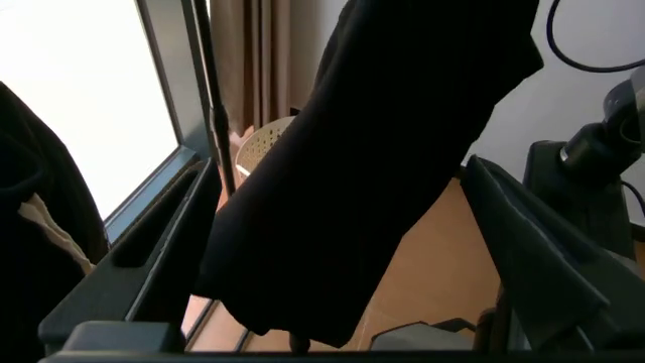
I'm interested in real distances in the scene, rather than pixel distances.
Point (603, 207) to point (109, 134), how far? Tell me briefly. -> About 138.3 centimetres apart.
Point (615, 40) to point (315, 47), how far? Tell me briefly. -> About 103.4 centimetres apart.
Point (43, 28) to point (118, 68), how far? Tell me briefly. -> About 25.2 centimetres apart.
Please tell me the depth of point (118, 68) as seen from the camera. Tell me briefly. -> About 107.3 centimetres.
Could you check which is nearer to the camera, point (315, 47) or point (615, 40)? Tell me briefly. -> The closer one is point (615, 40).
For point (194, 96) and point (603, 207), how much farther from the camera is the first? Tell me briefly. -> About 77.9 centimetres.
What distance separates point (43, 28) from the camera? Tell me briefly. -> About 82.3 centimetres from the camera.
